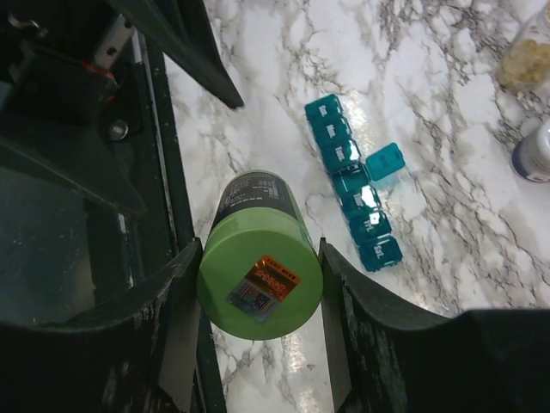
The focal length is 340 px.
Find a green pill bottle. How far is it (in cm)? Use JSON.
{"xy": [260, 275], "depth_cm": 12.8}
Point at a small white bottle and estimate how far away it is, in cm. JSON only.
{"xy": [531, 152], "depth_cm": 30.4}
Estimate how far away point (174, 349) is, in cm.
8.9
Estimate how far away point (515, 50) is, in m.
0.32
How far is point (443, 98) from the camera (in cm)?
37.5
